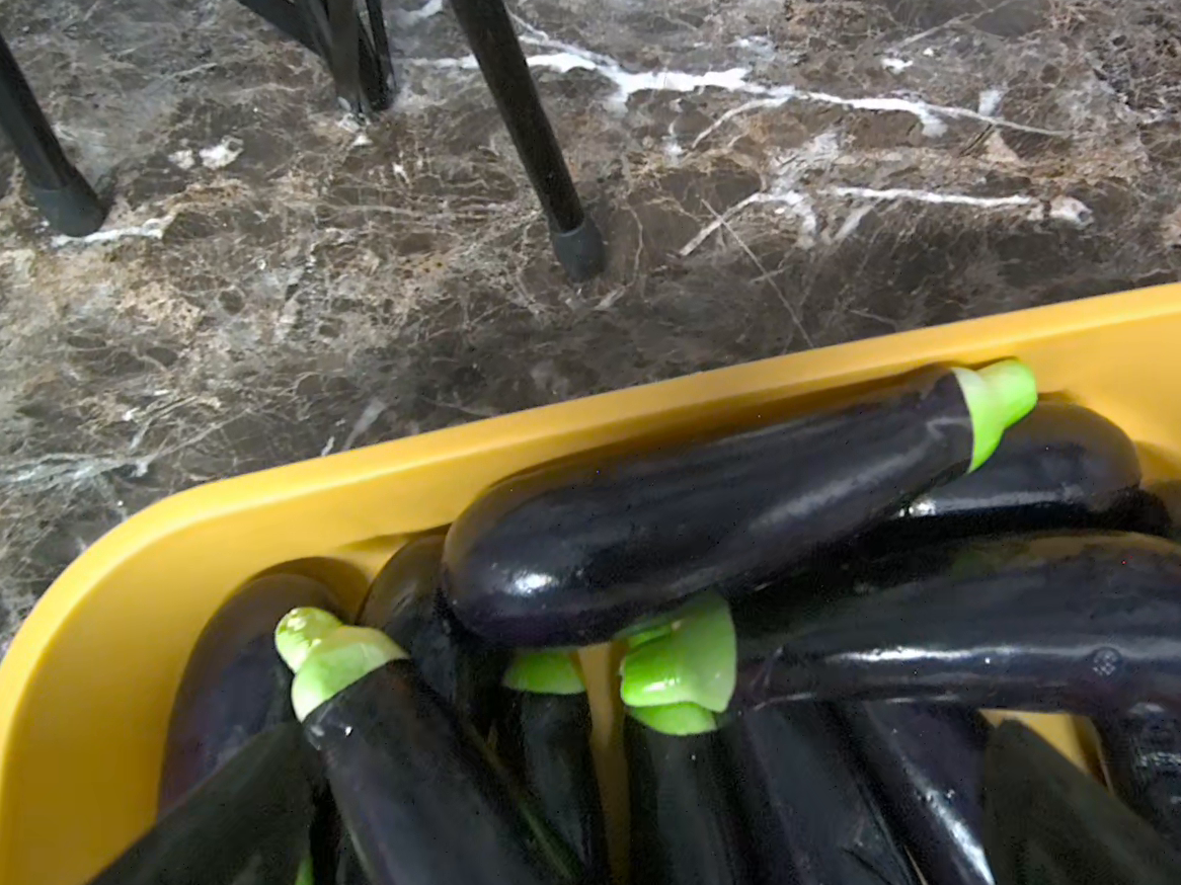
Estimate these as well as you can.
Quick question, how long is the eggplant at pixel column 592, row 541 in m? 0.147 m.
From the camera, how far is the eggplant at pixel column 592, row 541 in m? 0.166 m.
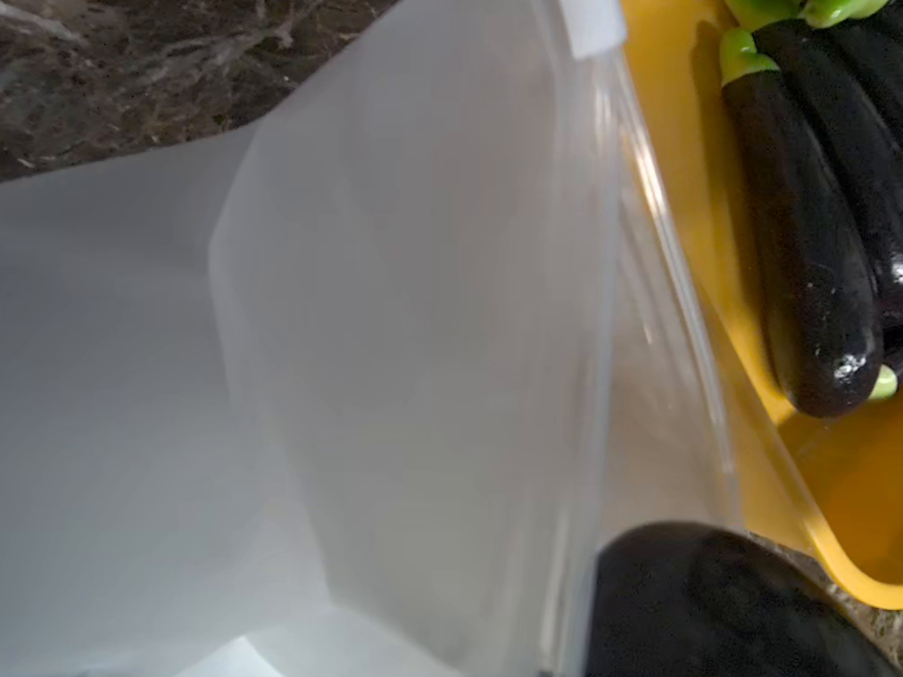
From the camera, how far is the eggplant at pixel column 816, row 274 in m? 0.242 m.
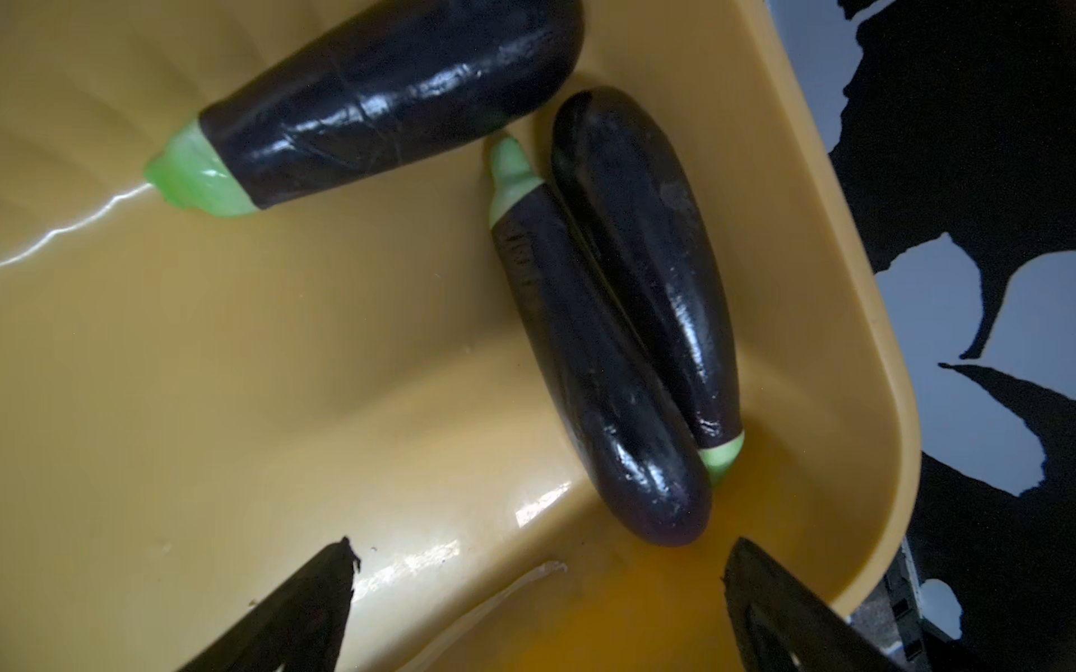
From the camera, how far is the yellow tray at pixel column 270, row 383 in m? 0.144 m.
